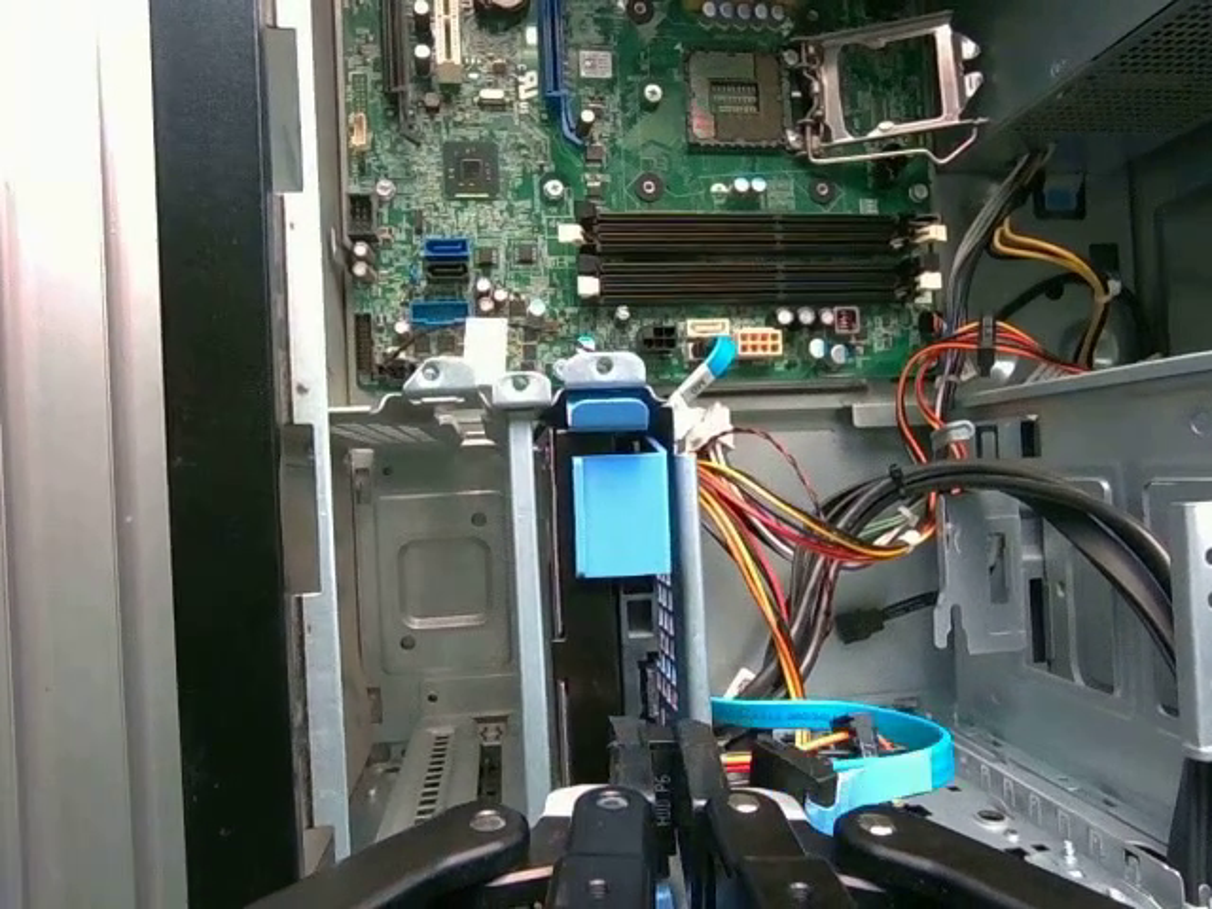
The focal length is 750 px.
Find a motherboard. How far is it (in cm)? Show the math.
Position in the image: (582, 171)
Edge pixels: (346, 195), (929, 189)
Span in pixels = sqrt((929 - 346)^2 + (195 - 189)^2) = 583 px
Real span: about 24.0 cm
Depth = focal length * real span / span in pixels = 750 * 24.0 / 583 = 30.9 cm
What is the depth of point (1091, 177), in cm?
34.0
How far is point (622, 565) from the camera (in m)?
0.16
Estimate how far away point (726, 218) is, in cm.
30.3
